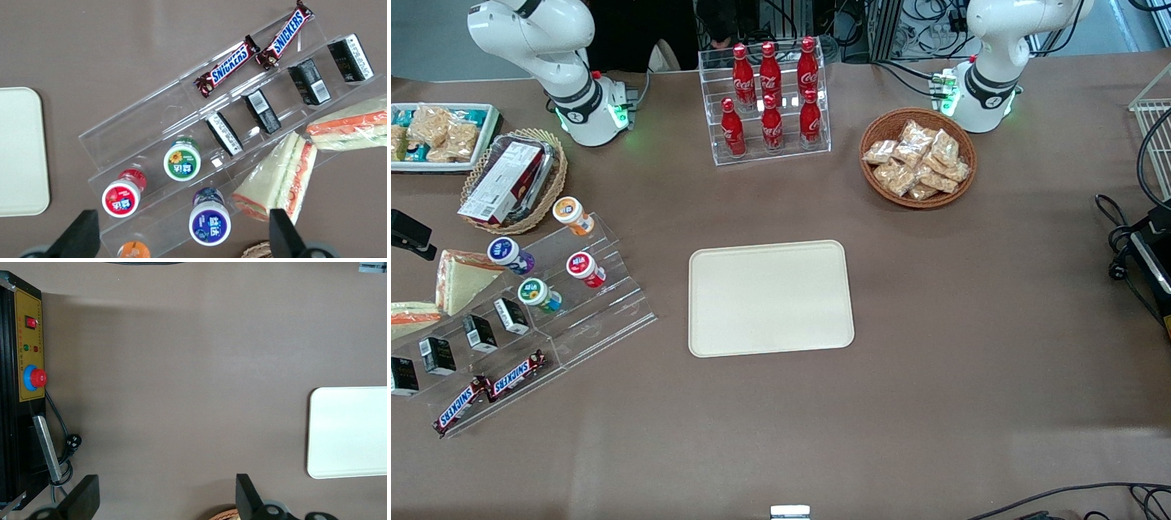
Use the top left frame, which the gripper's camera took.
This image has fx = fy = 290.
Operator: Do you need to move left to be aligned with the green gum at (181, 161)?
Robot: Yes
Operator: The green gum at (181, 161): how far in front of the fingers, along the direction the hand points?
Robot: 278mm
